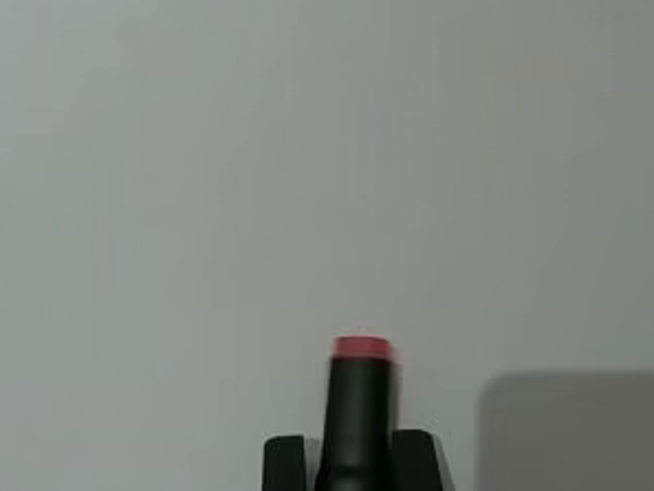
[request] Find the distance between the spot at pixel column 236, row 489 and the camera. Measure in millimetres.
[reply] 195 millimetres.
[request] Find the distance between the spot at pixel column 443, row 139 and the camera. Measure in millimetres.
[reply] 223 millimetres.
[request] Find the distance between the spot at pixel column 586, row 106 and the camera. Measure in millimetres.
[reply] 223 millimetres.
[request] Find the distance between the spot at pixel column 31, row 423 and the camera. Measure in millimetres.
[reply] 204 millimetres.
